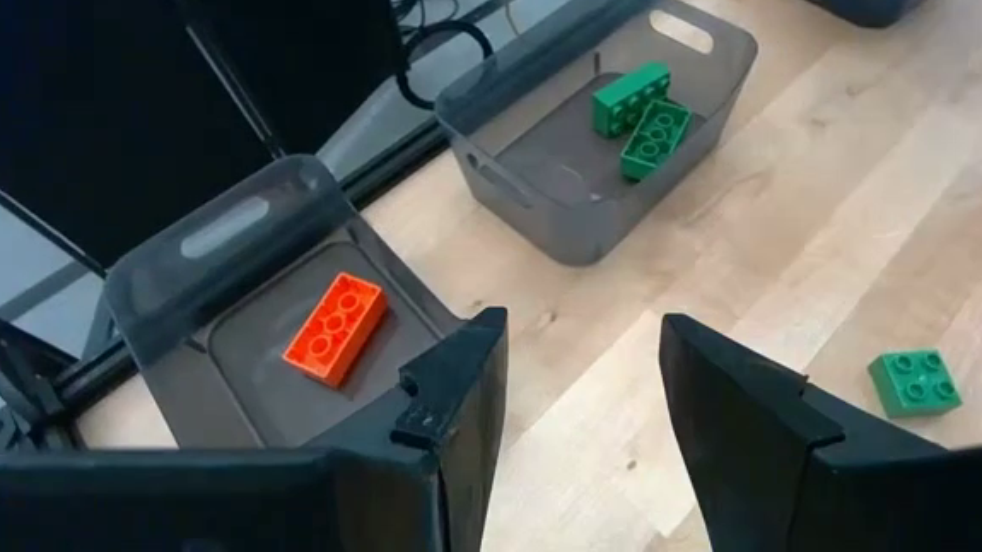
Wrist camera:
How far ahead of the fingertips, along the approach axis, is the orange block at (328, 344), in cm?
19 cm.
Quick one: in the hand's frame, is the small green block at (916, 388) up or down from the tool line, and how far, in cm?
12 cm down in the wrist view.
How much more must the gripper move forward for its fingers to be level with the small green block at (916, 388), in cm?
Roughly 16 cm.
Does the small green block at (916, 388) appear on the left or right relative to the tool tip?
Looks like right.
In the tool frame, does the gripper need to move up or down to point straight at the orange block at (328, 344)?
In the gripper frame, pointing straight at the orange block at (328, 344) requires the gripper to move down.
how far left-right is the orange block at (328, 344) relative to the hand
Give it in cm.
For the orange block at (328, 344): 13 cm to the left.
